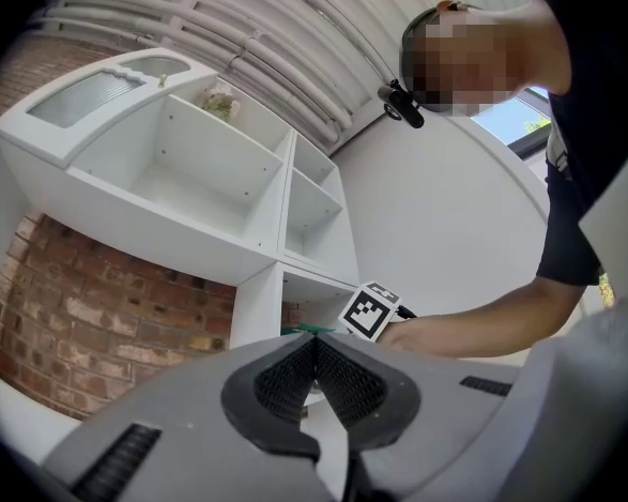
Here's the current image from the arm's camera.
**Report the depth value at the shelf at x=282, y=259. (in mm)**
319 millimeters

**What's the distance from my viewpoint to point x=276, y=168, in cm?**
47.8 centimeters

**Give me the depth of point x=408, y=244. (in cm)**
77.3 centimeters

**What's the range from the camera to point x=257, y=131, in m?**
0.611 meters

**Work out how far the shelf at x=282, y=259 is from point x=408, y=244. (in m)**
0.718 meters

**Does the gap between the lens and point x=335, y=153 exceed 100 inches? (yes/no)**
no

